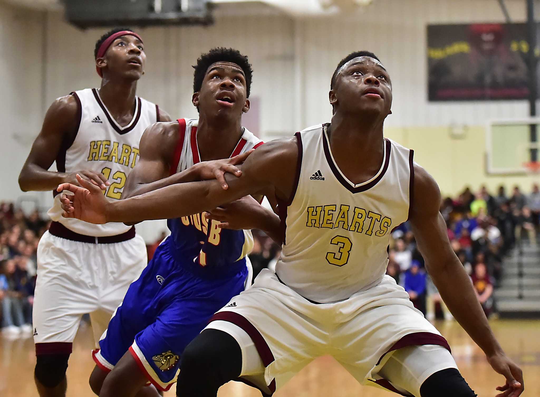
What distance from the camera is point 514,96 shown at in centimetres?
2011

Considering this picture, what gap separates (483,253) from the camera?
15141 mm

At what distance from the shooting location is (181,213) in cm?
334

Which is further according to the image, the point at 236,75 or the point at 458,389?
the point at 236,75

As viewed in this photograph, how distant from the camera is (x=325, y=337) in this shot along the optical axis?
338cm

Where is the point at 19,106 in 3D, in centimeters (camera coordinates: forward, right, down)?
(2148, -830, -306)

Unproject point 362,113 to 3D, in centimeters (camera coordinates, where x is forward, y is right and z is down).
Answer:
(339, 48, -44)

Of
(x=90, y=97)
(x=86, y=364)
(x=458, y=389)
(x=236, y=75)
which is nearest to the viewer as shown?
(x=458, y=389)

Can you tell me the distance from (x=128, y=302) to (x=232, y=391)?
3.06 metres

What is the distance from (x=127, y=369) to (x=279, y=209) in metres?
1.28

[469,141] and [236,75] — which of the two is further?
[469,141]

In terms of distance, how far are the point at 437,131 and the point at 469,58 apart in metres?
2.44

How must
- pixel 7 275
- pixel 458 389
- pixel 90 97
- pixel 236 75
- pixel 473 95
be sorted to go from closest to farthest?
pixel 458 389, pixel 236 75, pixel 90 97, pixel 7 275, pixel 473 95

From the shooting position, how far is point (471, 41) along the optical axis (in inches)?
795

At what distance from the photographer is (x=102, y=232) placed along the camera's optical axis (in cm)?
463

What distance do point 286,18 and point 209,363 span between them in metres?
19.6

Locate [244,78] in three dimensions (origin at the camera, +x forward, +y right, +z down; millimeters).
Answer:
(4090, -159, -757)

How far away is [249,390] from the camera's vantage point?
6840mm

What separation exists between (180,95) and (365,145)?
18437mm

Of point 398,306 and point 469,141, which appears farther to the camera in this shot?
point 469,141

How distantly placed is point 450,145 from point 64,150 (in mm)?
17410

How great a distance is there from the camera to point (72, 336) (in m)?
4.45

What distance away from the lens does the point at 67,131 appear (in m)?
4.66
